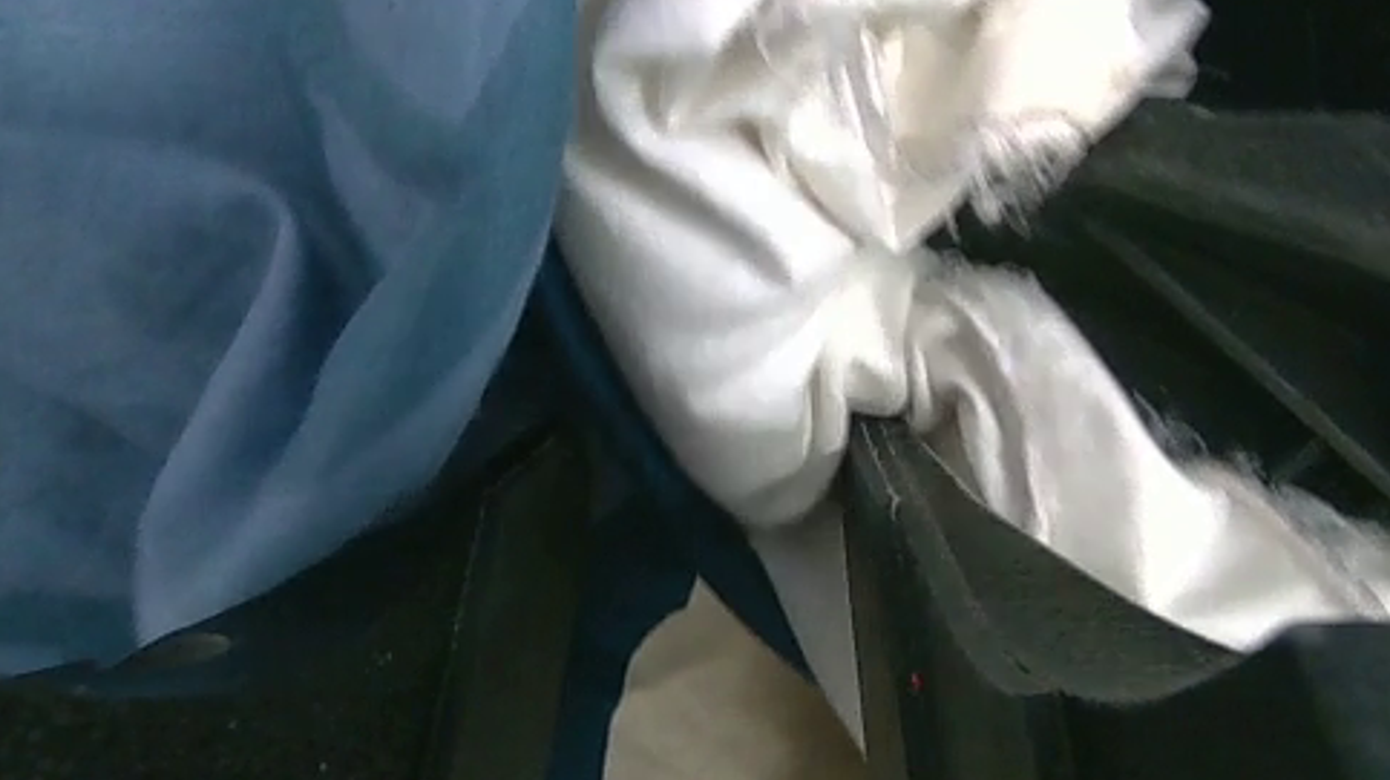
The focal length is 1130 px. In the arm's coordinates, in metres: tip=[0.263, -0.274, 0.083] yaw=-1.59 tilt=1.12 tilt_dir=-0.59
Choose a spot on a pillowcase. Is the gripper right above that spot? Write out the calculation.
Pillowcase: at (182, 110)
Spot straight below the gripper: (713, 437)
Offset right in the picture: about -0.062 m
Offset up in the picture: about 0.038 m
Picture right, in the arm's axes = (cos(yaw), sin(yaw)) = (cos(-1.59), sin(-1.59)) = (-0.019, -1.000)
Picture up, in the arm's axes = (-sin(yaw), cos(yaw)) = (1.000, -0.019)
Move = offset right * picture right + offset up * picture up = -0.062 * (-0.019, -1.000) + 0.038 * (1.000, -0.019) = (0.039, 0.061) m
New position = tip + move = (0.263, -0.274) + (0.039, 0.061) = (0.302, -0.213) m
Length of the move = sqrt(0.039^2 + 0.061^2) = 0.072 m
Lined up (within 0.02 m)? 0.072 >= 0.02, so no
